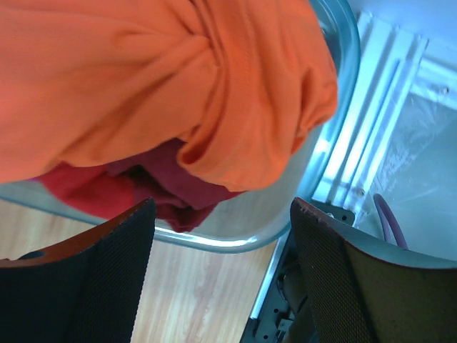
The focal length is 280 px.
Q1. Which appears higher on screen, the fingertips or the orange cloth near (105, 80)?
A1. the orange cloth near (105, 80)

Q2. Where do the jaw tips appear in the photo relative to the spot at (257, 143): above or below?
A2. below

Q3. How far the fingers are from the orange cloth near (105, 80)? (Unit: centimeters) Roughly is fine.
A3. 10 cm

